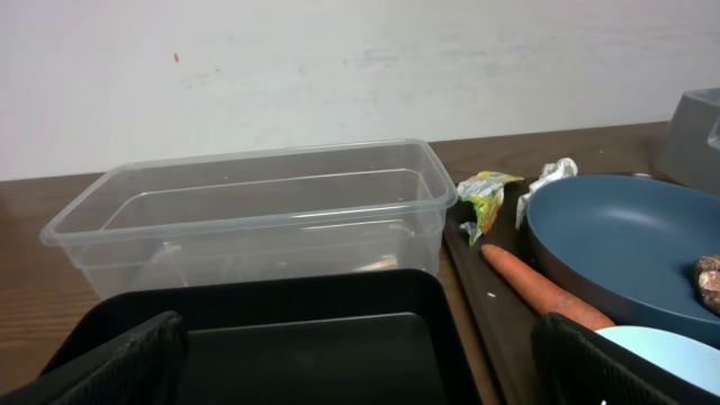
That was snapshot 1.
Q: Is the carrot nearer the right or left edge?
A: Right
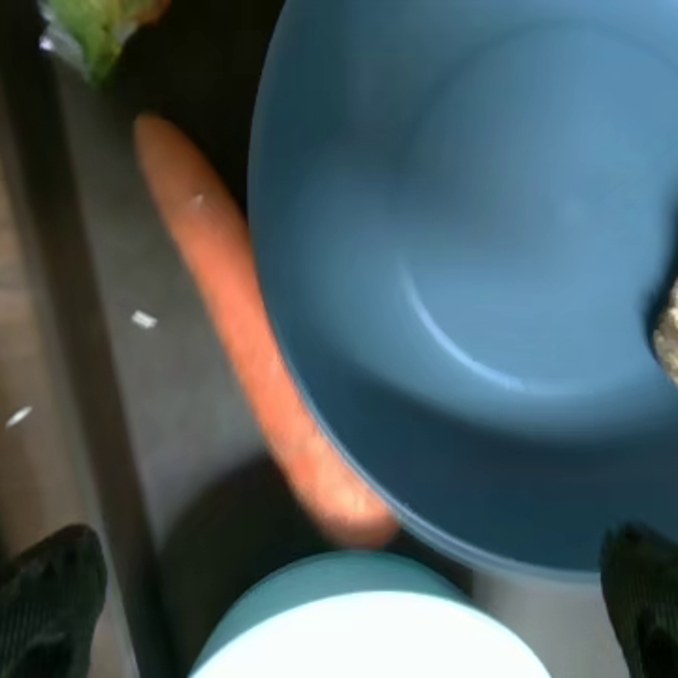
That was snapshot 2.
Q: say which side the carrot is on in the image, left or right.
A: Left
